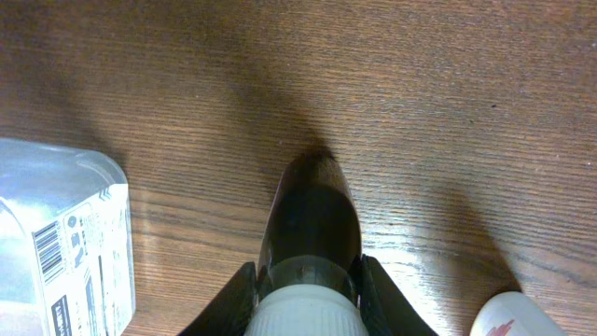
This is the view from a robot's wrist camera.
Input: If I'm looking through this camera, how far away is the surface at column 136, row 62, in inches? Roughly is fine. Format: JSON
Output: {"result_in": 6}
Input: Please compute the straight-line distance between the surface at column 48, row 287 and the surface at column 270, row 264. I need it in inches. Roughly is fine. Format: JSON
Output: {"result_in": 4}
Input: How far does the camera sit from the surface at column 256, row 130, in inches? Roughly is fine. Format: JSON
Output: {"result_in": 6}
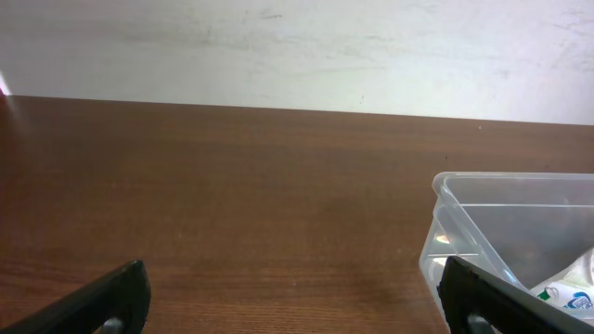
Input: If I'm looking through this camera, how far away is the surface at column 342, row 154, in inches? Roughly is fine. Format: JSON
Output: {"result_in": 19}
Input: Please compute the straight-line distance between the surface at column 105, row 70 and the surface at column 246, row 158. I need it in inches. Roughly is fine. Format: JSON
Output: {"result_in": 14}
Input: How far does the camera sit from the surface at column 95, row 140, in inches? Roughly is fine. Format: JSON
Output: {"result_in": 18}
